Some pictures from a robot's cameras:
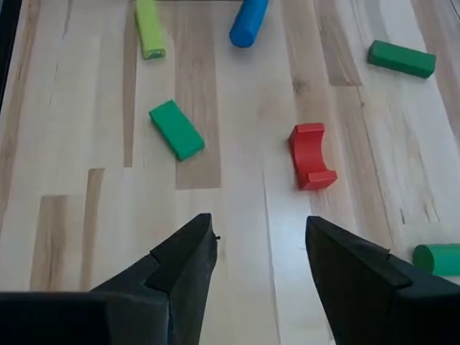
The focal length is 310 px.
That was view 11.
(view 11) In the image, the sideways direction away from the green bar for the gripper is left.
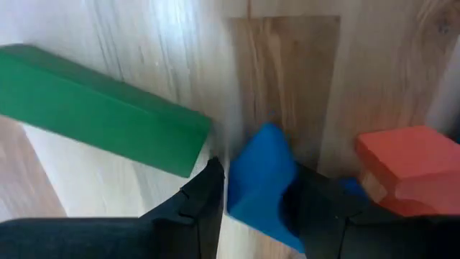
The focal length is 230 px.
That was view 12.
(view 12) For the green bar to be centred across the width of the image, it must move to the right.
